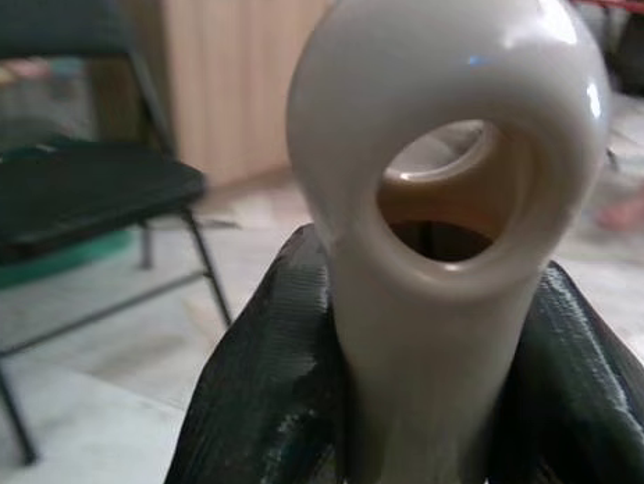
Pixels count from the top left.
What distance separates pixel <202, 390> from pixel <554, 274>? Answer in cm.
4.5 cm
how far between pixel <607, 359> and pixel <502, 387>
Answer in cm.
1.2 cm
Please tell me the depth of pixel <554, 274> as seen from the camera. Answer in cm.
7.1 cm
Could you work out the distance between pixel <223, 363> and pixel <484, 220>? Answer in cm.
3.4 cm
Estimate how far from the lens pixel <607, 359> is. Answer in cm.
6.0 cm
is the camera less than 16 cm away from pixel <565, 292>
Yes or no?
Yes
